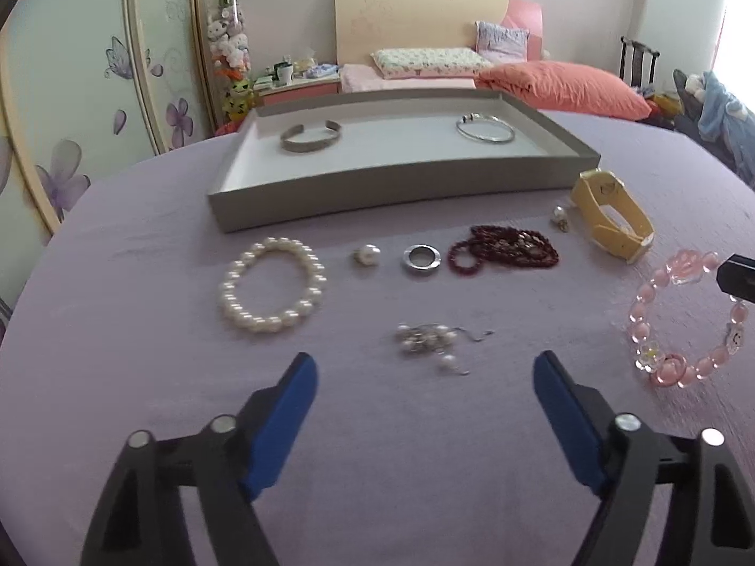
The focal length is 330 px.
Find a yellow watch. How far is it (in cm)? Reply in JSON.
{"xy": [598, 188], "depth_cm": 23.7}
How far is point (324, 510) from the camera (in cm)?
10.3
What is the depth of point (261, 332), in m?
0.159
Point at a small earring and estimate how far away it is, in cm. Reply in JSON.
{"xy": [435, 340], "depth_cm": 16.2}
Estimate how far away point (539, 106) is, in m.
1.091
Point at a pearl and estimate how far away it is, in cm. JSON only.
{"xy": [367, 255], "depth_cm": 19.4}
